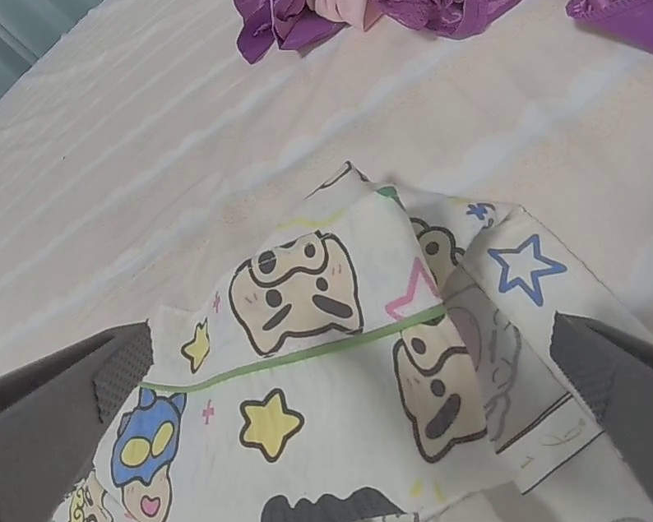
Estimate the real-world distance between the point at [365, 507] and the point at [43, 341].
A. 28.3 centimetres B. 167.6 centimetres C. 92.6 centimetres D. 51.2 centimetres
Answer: A
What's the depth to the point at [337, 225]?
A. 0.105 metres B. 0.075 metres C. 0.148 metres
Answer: C
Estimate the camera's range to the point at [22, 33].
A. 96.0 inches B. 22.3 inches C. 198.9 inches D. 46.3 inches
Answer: D
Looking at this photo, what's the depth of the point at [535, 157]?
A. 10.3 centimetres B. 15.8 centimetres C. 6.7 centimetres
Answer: B
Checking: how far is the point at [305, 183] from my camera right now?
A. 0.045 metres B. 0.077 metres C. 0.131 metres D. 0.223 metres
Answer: D
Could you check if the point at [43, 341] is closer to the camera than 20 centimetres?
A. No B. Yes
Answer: A
